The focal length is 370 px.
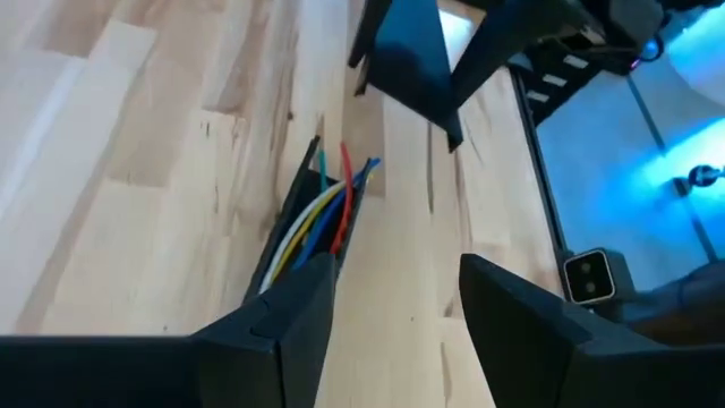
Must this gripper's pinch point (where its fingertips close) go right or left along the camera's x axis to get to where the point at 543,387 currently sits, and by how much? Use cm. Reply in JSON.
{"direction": "right", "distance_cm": 2.2}

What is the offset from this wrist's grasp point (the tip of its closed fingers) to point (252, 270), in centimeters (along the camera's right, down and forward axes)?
(-9.3, 2.7, 15.7)

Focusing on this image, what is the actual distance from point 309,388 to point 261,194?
0.23m

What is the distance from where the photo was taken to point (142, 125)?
0.951ft

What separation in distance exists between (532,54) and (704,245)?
73.23 inches

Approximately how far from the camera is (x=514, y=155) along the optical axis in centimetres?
42.4

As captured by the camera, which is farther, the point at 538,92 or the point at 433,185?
the point at 538,92

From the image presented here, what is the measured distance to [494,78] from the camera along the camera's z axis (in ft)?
1.57

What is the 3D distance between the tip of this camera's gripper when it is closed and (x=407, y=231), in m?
0.22

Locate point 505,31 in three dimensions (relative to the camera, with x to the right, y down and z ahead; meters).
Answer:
(0.070, -0.088, 0.182)

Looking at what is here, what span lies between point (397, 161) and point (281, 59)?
0.515 ft

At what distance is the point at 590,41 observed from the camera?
205 mm

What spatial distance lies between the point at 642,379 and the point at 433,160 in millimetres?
342

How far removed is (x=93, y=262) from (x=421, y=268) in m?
0.24

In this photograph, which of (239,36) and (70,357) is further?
(239,36)

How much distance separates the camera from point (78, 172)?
0.26 m

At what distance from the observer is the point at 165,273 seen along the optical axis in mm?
246

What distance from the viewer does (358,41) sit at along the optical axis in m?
0.18

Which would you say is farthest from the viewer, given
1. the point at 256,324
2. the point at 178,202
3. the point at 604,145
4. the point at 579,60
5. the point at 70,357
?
the point at 604,145

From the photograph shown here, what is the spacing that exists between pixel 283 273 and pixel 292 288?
201 millimetres

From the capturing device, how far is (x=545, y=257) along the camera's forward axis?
1.200ft

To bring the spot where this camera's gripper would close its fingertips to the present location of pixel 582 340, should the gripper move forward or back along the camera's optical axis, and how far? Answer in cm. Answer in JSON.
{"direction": "back", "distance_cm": 5.1}

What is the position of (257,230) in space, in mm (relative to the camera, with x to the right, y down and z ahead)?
(-83, 18, 282)

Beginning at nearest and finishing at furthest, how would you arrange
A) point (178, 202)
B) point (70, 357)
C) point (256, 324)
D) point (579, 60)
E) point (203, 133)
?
point (70, 357) < point (256, 324) < point (178, 202) < point (203, 133) < point (579, 60)

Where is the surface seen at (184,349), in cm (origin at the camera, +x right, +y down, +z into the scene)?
(-1.7, 1.3, 3.4)

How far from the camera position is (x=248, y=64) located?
0.35 meters

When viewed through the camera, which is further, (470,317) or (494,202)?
(494,202)
